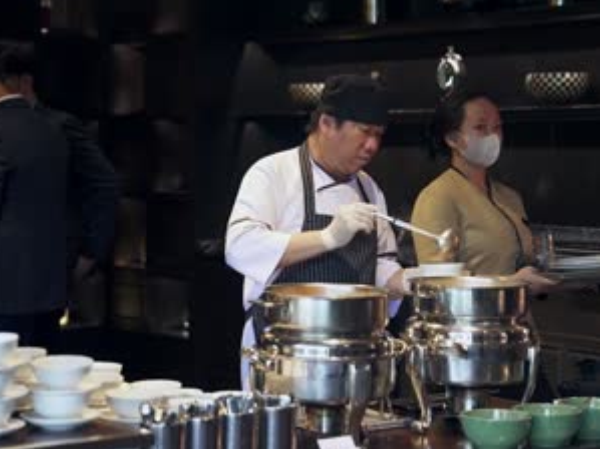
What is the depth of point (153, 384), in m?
2.77
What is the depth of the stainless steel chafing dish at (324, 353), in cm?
274.8
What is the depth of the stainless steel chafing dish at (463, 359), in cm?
302.7
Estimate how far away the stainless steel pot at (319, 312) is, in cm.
275.0
